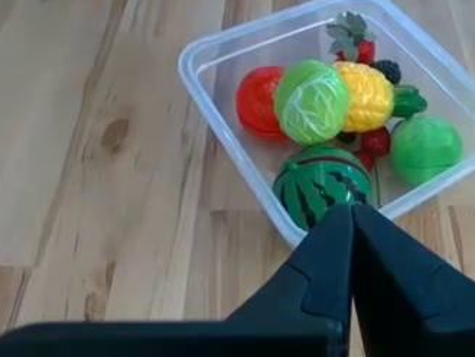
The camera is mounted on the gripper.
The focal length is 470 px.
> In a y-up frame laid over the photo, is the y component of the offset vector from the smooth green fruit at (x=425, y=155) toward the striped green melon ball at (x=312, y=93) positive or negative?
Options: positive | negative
positive
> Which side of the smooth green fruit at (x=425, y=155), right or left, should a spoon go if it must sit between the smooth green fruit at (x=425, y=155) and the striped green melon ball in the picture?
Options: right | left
left
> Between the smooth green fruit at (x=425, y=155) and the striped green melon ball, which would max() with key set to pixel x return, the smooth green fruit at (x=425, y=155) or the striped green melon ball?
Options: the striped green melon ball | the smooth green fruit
the smooth green fruit
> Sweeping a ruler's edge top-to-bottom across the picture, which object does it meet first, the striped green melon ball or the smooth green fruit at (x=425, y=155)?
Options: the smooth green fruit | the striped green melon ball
the striped green melon ball
